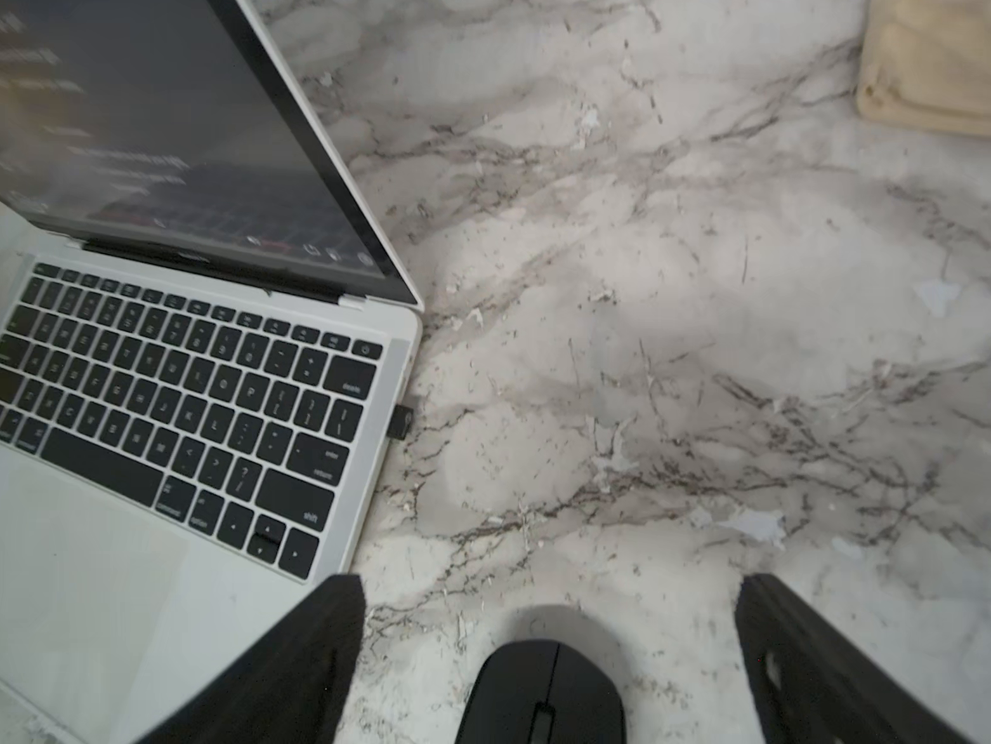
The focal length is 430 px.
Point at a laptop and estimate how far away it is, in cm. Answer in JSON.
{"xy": [157, 444], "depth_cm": 21.7}
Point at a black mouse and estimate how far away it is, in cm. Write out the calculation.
Pixel: (542, 697)
Opposite edges: (472, 691), (617, 691)
Span in the image = 617 − 472 = 145 px
True span ≈ 5.0 cm
Distance from the camera = focal length × true span / span in the image = 430 × 5.0 / 145 = 14.8 cm
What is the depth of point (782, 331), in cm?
17.0
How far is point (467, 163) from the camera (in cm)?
22.7
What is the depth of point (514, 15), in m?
0.247
